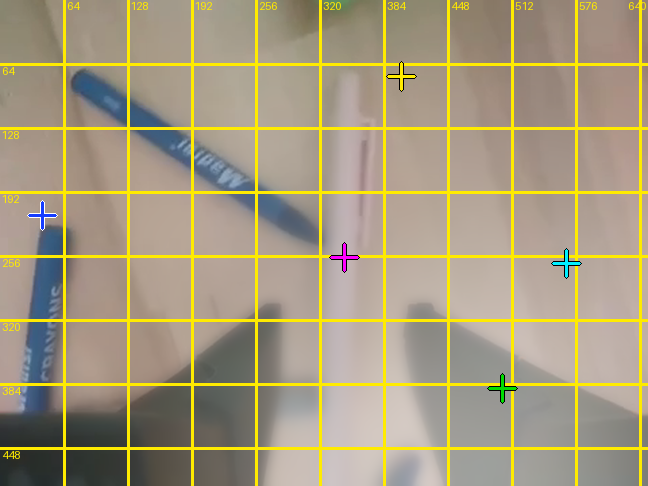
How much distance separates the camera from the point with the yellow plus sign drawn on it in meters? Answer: ~0.131 metres
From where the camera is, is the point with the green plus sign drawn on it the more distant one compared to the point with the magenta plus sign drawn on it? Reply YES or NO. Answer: NO
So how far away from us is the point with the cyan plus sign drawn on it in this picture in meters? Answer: ~0.132 metres
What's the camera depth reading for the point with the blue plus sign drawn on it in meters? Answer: ~0.136 metres
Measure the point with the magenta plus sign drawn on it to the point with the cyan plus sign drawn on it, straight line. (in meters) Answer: ~0.066 metres
